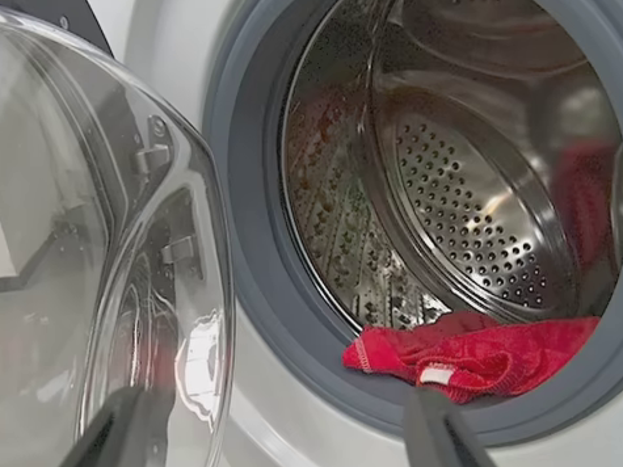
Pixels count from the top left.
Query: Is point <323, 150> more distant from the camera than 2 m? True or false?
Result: false
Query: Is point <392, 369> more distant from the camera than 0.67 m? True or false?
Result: false
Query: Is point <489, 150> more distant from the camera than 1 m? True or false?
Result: false
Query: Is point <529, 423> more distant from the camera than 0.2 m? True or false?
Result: true
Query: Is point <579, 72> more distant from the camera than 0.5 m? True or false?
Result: true
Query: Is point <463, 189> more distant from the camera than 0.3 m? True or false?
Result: true
